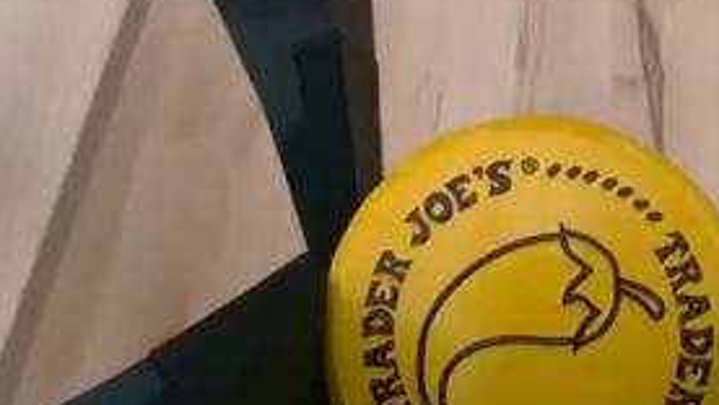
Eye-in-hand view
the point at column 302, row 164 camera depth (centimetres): 12.6
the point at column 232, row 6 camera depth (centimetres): 12.2
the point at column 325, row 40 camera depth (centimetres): 12.1
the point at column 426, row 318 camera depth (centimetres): 9.3
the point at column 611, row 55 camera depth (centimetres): 39.7
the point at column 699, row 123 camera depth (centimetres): 37.5
